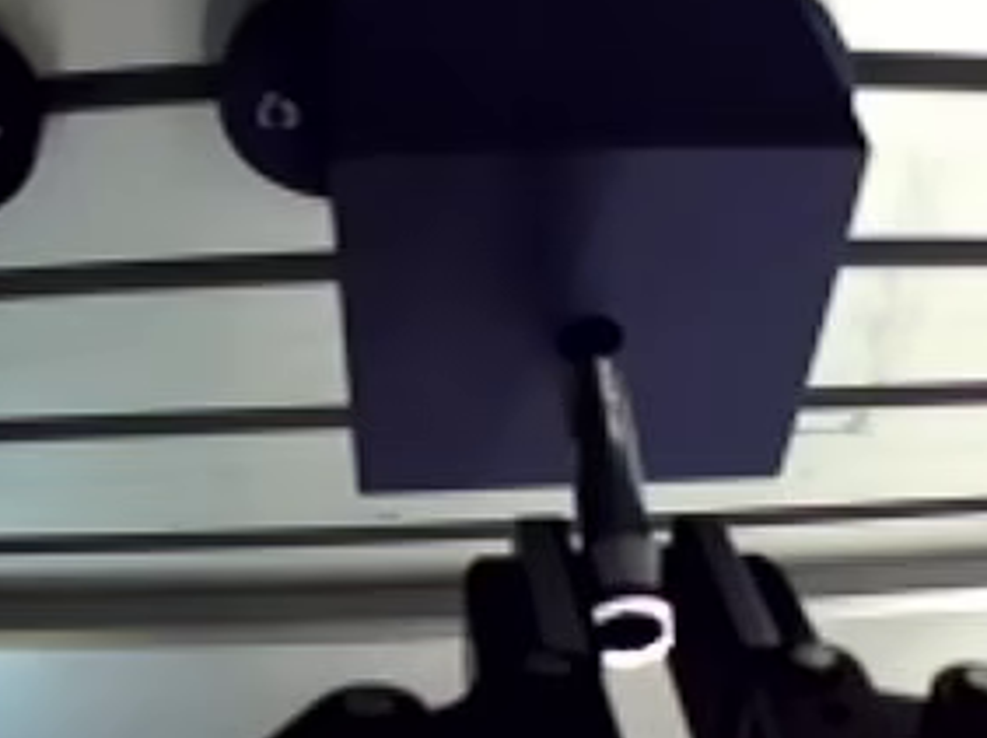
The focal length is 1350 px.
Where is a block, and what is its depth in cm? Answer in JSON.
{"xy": [551, 113], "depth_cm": 17.8}
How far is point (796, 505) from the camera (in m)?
0.357
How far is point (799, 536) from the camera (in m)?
0.370
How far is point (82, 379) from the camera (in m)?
0.311
